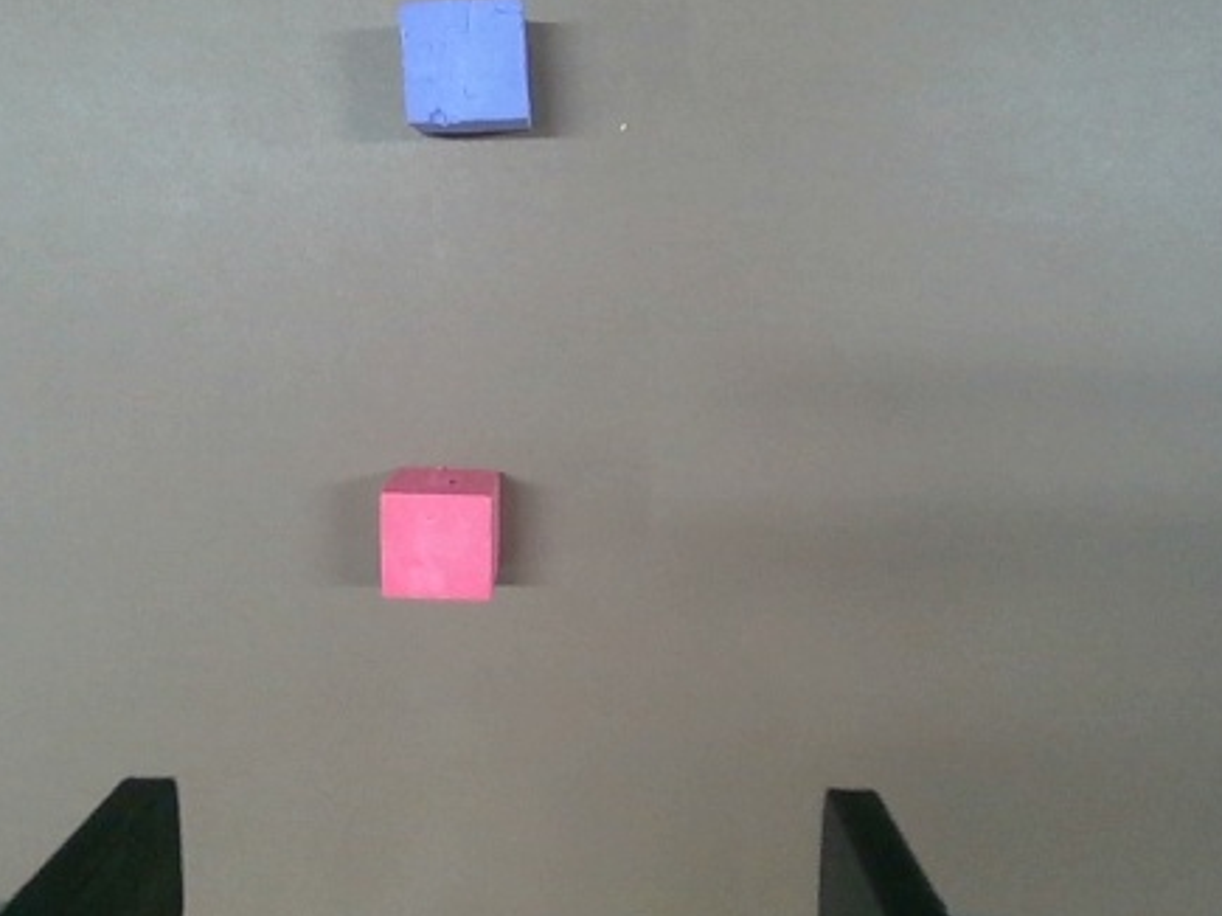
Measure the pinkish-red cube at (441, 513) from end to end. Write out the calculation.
Actual size ≈ 7.4 cm
Endpoints: (441, 467), (441, 599)
Apparent size = 599 - 467 = 132 px
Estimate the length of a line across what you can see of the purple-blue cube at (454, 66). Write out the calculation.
Actual size ≈ 6.3 cm
Endpoints: (404, 70), (530, 62)
Apparent size = √((530 - 404)² + (70 - 62)²) = 126 px
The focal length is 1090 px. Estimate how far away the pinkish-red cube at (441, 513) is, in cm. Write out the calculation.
Distance from the camera = focal length · actual size / apparent size = 1090 · 7.4 / 132 = 61.1 cm
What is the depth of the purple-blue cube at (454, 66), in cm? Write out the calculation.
Distance from the camera = focal length · actual size / apparent size = 1090 · 6.3 / 126 = 54.5 cm
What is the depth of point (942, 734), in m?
0.668
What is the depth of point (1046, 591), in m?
0.651
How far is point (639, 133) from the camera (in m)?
0.602
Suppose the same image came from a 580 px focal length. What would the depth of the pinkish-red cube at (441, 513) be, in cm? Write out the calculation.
Distance from the camera = focal length · actual size / apparent size = 580 · 7.4 / 132 = 32.5 cm
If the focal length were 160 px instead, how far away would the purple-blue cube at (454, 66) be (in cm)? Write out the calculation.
Distance from the camera = focal length · actual size / apparent size = 160 · 6.3 / 126 = 8.0 cm
